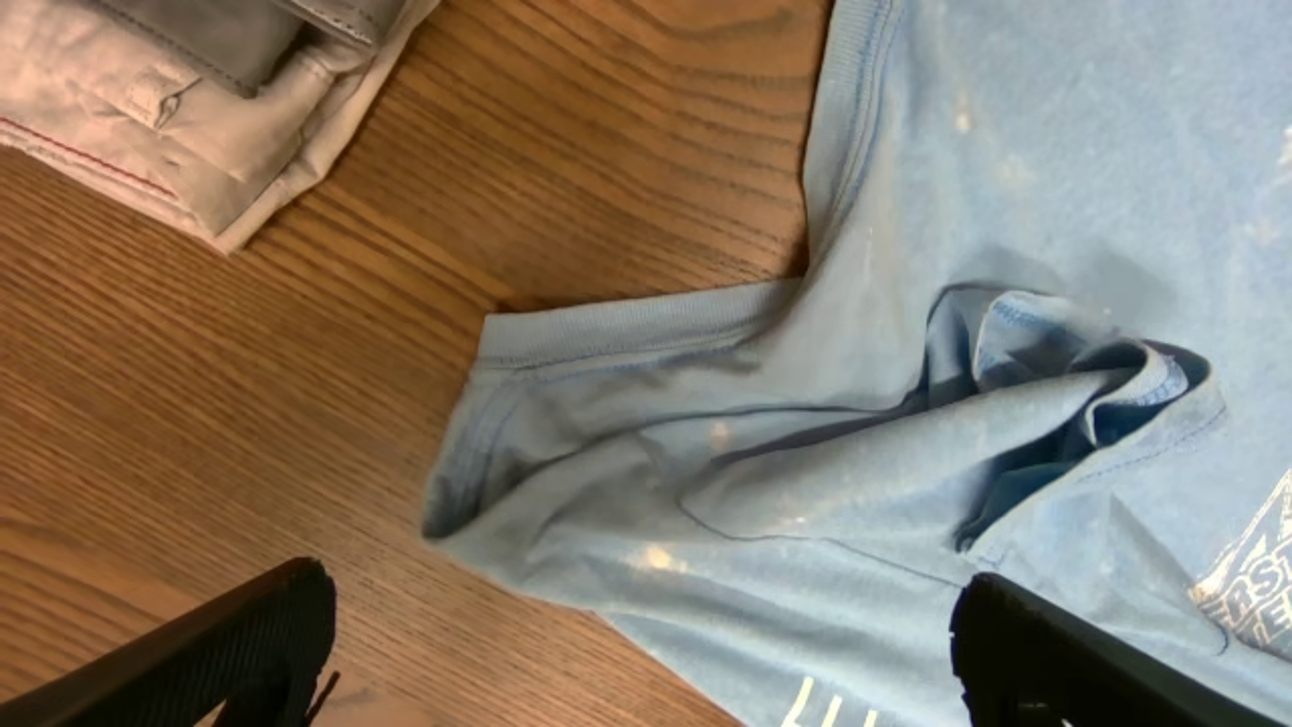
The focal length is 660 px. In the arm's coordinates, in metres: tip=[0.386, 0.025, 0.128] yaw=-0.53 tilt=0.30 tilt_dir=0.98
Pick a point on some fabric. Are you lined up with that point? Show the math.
Fabric: pixel (747, 463)
Spot straight below the gripper: (638, 405)
Offset right in the image ~ 0.036 m
Offset up in the image ~ -0.018 m
Image right, in the arm's axes = (cos(yaw), sin(yaw)) = (cos(-0.53), sin(-0.53)) = (0.863, -0.506)
Image up, in the arm's axes = (-sin(yaw), cos(yaw)) = (0.506, 0.863)
Move = offset right * image right + offset up * image up = 0.036 * (0.863, -0.506) + (-0.018) * (0.506, 0.863) = (0.022, -0.034) m
Goal = tip + move = (0.386, 0.025) + (0.022, -0.034) = (0.408, -0.009) m
Distance to move = sqrt(0.022**2 + (-0.034)**2) = 0.040 m
Lined up (within 0.02 m)? 0.040 >= 0.02, so no
